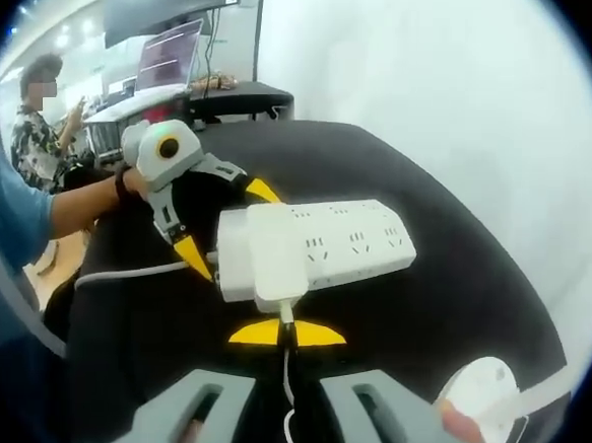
Point (288,294) lies at roughly 12 centimetres from the camera.
Between point (356,320) and point (272,112), the lens is nearest to point (356,320).
Of point (414,68) and point (162,349), the more distant from the viewpoint is point (414,68).
Along the camera's viewing axis, point (452,298) is 19 centimetres out.
The range from the camera to point (204,272) is 17 centimetres.
